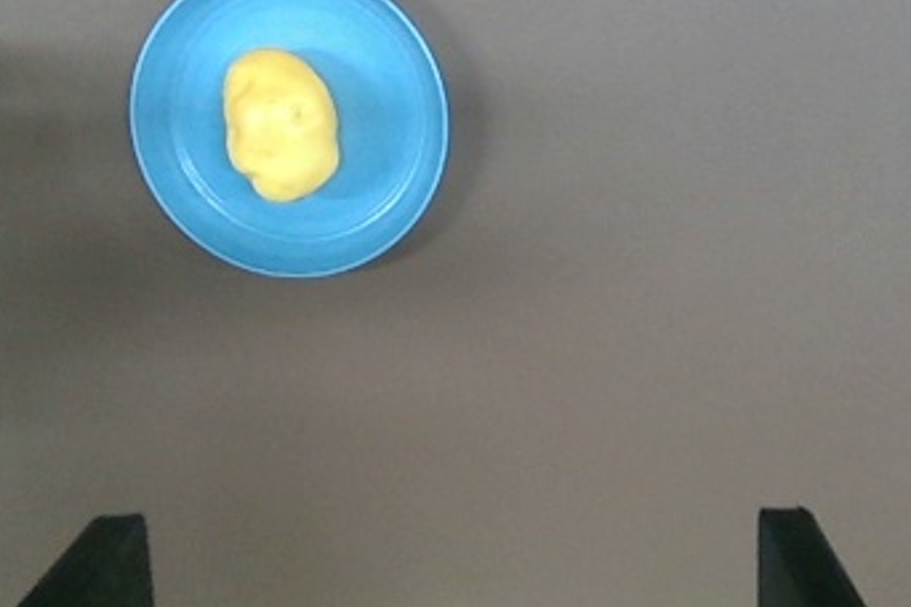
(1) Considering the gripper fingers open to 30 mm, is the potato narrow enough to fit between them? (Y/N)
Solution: N
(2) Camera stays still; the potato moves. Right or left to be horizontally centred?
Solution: right
